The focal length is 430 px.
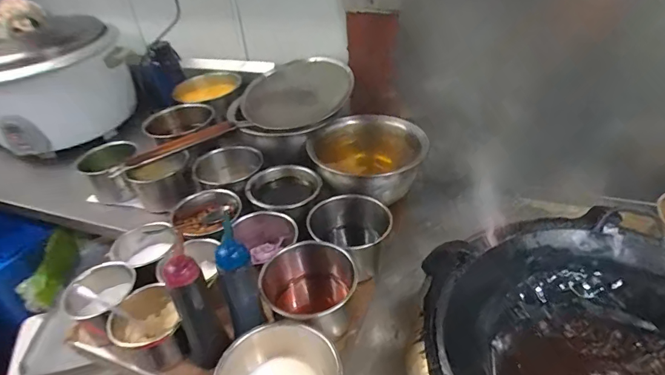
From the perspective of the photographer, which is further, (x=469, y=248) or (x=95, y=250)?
(x=95, y=250)

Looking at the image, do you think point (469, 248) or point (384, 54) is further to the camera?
point (384, 54)

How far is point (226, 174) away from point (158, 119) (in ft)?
0.850

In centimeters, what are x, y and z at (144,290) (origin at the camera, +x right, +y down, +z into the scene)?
(-31.8, 17.5, 71.8)

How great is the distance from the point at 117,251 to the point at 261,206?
0.999 feet

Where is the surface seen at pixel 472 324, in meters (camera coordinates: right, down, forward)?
(0.213, 0.209, 0.648)

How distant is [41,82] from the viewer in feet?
3.615

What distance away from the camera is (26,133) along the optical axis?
109.8cm

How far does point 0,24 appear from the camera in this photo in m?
1.112

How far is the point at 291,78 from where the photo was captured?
112.3 cm

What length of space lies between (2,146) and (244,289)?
99.3cm

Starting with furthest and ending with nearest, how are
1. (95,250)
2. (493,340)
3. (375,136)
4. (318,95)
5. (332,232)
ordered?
(95,250) > (318,95) > (375,136) > (332,232) > (493,340)

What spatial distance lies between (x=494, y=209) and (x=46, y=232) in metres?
1.343

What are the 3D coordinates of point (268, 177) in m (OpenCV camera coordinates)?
(-0.140, -0.022, 0.928)

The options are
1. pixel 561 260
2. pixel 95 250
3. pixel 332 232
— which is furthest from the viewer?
pixel 95 250

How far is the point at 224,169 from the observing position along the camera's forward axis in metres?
1.011

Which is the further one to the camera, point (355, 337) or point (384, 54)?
point (384, 54)

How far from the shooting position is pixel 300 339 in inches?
25.19

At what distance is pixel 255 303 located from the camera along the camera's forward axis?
0.701m

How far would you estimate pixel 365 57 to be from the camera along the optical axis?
1.059 metres

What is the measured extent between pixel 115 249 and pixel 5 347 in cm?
104.0

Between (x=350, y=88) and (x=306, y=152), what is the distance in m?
0.203

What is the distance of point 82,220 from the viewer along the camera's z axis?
3.167ft
